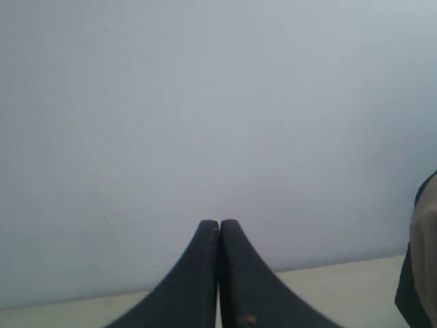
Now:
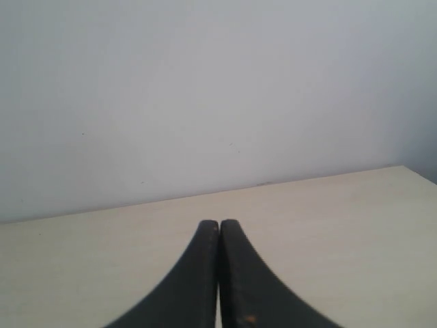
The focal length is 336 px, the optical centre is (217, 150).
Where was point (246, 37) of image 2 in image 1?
[262, 127]
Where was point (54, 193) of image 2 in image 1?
[73, 276]
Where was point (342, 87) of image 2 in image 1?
[357, 172]
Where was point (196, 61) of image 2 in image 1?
[216, 149]
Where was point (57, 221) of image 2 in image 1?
[74, 307]
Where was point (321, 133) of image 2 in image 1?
[340, 217]
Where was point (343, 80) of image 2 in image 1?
[357, 165]
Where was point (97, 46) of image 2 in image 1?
[126, 137]
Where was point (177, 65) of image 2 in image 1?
[198, 152]
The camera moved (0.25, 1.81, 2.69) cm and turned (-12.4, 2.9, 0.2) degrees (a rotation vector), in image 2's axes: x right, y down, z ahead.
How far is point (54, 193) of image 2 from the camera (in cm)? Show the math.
In image 1: (73, 276)
Lens distortion: small
With the camera's turn undone = (73, 276) rotated by (12.4, -2.9, -0.2) degrees = (61, 201)
Shift in y = 201 - 193 = 8 px, too small to triangulate
Depth by eye ~ 69.9 cm
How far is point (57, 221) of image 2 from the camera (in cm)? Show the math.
In image 1: (74, 307)
Lens distortion: small
With the camera's turn undone = (74, 307) rotated by (12.4, -2.9, -0.2) degrees = (65, 228)
Shift in x = 65 - 57 = 8 px, too small to triangulate
Depth by eye ~ 67.2 cm
